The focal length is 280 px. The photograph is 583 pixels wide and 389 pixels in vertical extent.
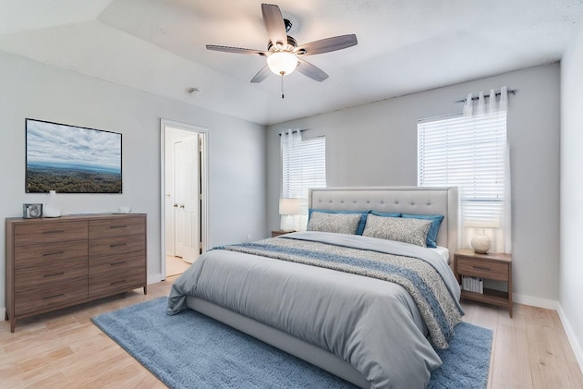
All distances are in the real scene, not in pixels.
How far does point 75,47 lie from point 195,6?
4.82 ft

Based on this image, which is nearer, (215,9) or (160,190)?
(215,9)

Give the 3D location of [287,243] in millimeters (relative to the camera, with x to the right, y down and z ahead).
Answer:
(-42, 548, 3104)

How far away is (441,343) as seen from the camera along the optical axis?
73.0 inches

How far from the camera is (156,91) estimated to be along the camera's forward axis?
3.78m

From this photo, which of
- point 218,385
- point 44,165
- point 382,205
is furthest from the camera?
point 382,205

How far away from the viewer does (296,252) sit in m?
2.64

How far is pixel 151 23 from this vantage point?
2780 millimetres

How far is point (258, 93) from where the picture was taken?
4581 mm

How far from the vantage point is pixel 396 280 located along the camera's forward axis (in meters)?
1.86

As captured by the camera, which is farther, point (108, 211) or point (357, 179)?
point (357, 179)

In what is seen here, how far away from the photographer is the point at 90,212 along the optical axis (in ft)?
10.7

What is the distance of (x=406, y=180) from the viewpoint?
385 cm

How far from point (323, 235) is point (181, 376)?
2081mm

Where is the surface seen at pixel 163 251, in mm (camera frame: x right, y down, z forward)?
(-1804, 812, 3935)

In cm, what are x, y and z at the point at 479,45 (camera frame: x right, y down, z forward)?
(191, -150, 282)

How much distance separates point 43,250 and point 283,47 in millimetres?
2894

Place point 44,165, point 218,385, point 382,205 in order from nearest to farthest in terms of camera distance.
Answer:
point 218,385
point 44,165
point 382,205

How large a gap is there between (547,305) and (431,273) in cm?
178

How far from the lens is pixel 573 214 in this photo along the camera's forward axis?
2.30m

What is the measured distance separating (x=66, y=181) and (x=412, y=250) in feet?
12.2

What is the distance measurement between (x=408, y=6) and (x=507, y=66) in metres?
1.56

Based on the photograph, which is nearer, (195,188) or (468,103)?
(468,103)
